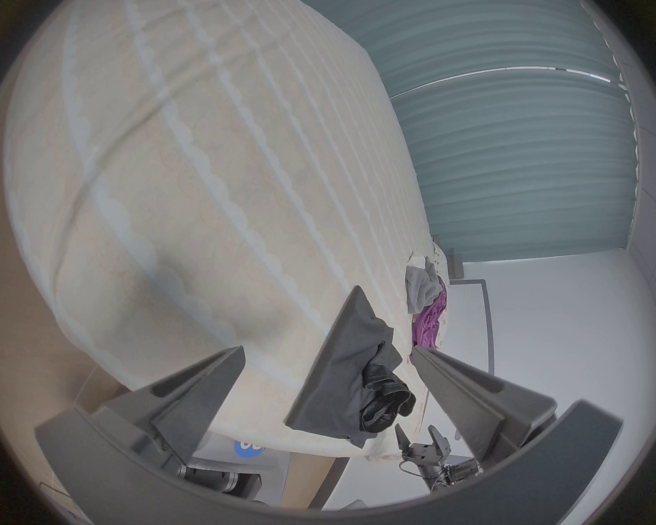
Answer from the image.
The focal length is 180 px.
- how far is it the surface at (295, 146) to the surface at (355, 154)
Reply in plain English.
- 7.4 in
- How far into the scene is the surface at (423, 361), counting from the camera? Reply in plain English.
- About 3.1 in from the camera.
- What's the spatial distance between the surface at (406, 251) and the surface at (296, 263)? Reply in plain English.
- roughly 20.2 in
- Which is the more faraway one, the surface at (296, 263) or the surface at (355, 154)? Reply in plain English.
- The surface at (355, 154) is farther.
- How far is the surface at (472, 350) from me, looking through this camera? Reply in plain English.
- I'd estimate 39.8 in.
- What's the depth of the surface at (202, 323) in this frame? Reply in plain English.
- I'd say 4.6 in.
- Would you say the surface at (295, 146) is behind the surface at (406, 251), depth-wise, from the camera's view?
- nope
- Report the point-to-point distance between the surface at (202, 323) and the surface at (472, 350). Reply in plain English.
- The distance is about 61.0 in.
